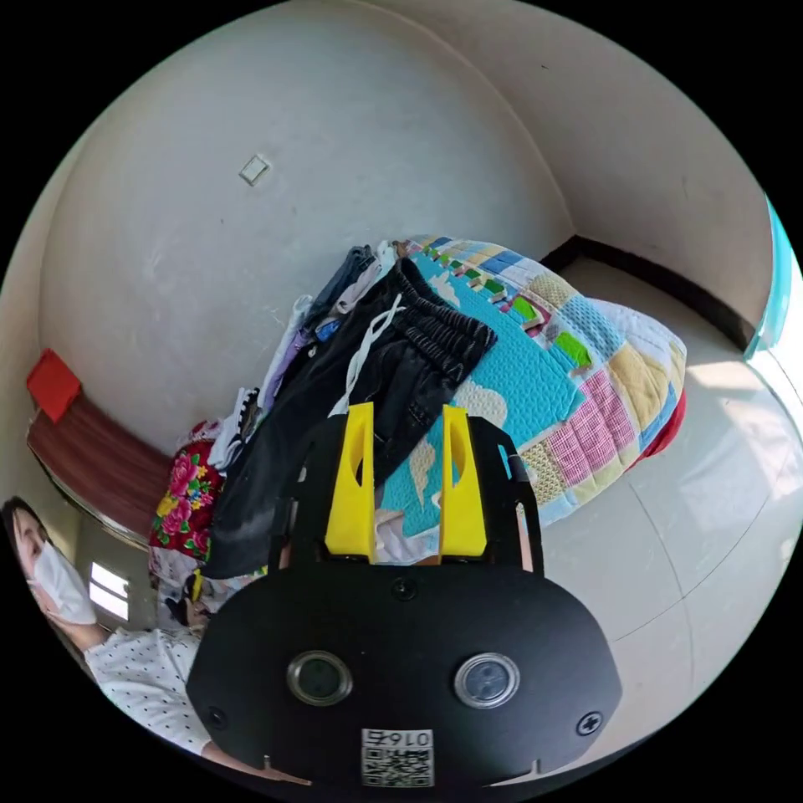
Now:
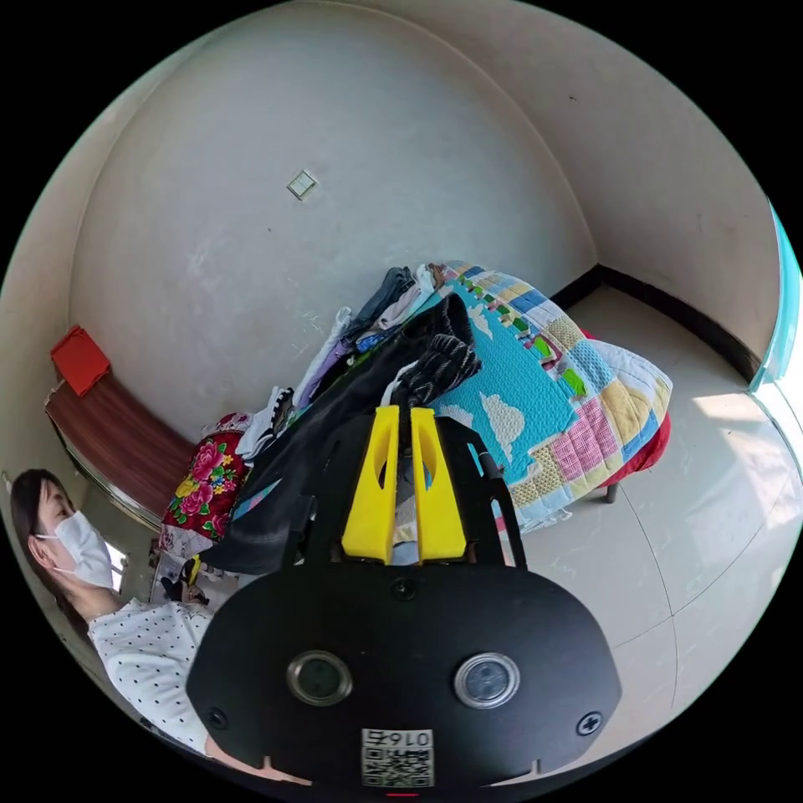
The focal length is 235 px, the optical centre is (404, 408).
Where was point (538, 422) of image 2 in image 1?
[526, 409]
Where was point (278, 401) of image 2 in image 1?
[244, 404]
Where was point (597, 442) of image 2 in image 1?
[609, 431]
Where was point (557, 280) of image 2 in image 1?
[532, 253]
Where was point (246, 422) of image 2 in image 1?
[216, 429]
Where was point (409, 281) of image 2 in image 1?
[368, 258]
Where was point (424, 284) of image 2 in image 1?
[385, 261]
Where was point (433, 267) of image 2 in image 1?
[397, 244]
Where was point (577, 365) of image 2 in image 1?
[573, 328]
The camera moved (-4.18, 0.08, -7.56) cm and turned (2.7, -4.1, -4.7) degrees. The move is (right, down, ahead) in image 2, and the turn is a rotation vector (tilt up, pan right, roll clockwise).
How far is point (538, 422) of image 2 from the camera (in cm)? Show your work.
Match in image 1: (526, 409)
Lens distortion: too large to triangulate
Depth by eye ~ 24.2 cm
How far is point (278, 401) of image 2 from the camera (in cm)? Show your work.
Match in image 1: (244, 404)
Lens distortion: too large to triangulate
Depth by eye ~ 109.3 cm
